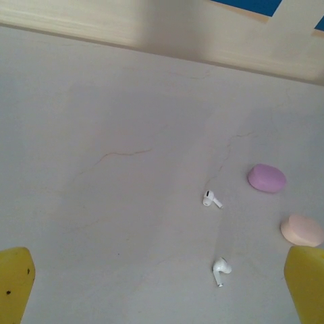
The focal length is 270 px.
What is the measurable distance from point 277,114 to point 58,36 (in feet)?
1.63

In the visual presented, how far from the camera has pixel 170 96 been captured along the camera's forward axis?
0.51 metres

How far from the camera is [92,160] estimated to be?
1.223 ft

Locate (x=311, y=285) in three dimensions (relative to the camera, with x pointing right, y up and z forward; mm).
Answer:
(45, -37, 80)

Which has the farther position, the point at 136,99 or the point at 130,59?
the point at 130,59

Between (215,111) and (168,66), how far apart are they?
150mm

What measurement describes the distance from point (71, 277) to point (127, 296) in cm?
6.3

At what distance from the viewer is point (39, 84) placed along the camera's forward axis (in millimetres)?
429

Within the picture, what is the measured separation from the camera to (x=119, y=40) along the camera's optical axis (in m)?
0.57

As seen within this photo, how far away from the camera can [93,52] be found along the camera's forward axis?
0.53 m

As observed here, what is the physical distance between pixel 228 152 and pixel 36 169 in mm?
311

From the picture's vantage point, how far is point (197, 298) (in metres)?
0.30

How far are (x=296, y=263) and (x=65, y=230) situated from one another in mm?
270

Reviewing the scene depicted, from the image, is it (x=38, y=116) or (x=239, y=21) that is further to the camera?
(x=239, y=21)

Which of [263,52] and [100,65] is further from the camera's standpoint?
[263,52]

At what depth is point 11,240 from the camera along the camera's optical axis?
279 mm

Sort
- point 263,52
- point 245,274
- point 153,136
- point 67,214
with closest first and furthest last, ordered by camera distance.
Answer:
point 67,214
point 245,274
point 153,136
point 263,52

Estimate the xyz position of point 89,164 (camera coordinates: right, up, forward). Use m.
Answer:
(-0.101, -0.004, 0.366)

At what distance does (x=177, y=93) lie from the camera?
1.737 ft

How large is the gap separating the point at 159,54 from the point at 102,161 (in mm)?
354

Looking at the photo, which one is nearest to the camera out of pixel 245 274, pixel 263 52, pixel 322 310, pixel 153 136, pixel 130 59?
pixel 322 310

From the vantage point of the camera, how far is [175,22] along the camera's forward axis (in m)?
0.56

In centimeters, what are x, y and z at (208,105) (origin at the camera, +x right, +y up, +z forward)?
(9.3, 11.3, 53.5)
